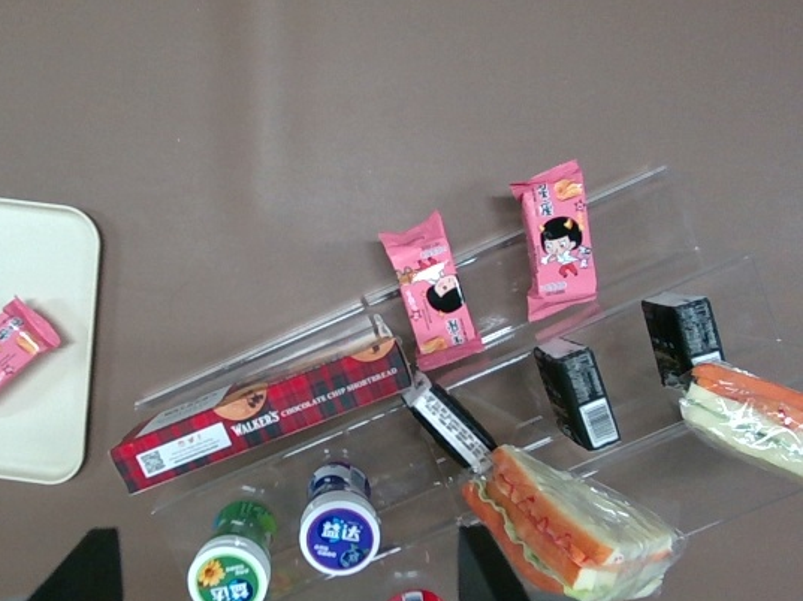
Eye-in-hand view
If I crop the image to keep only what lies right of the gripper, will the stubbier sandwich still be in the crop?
yes
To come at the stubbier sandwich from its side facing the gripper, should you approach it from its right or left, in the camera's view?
left
